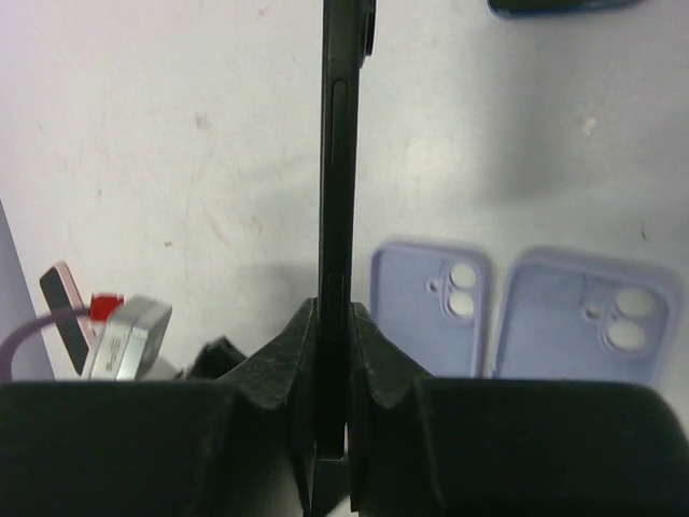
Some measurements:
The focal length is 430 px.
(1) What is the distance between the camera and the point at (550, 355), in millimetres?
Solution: Approx. 228 mm
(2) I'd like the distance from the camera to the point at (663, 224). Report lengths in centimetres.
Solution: Approx. 19.1 cm
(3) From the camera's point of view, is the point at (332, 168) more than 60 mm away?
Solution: Yes
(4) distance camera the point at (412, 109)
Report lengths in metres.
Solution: Approx. 0.245 m
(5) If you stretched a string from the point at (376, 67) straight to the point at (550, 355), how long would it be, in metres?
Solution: Approx. 0.192 m
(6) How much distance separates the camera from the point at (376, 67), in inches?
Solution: Approx. 9.9 in
